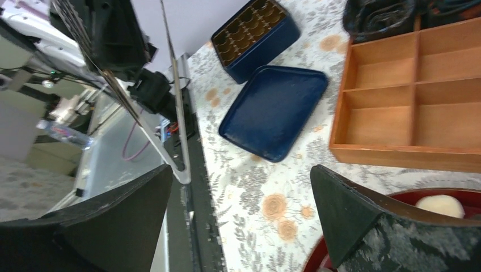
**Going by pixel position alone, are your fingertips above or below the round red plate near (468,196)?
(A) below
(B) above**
(B) above

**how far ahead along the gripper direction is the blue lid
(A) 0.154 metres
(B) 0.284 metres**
(B) 0.284 metres

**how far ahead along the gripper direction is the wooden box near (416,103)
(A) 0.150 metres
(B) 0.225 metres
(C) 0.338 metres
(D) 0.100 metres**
(A) 0.150 metres

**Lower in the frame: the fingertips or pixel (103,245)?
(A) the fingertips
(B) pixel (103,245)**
(B) pixel (103,245)

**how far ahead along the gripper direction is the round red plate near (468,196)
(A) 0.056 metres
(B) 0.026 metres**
(B) 0.026 metres

